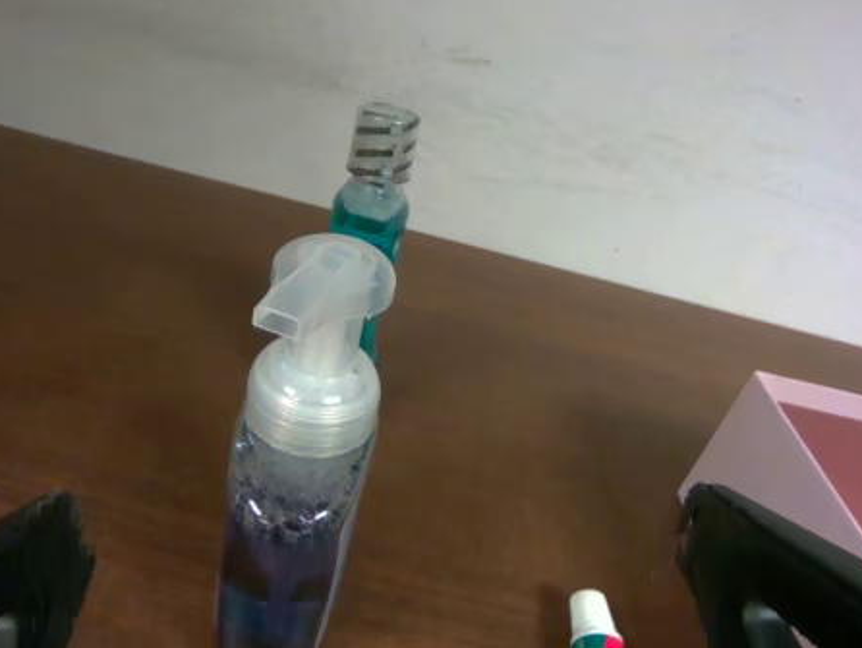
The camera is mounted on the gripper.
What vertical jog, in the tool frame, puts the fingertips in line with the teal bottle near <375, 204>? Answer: down: 20mm
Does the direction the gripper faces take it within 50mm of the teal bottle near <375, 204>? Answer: yes
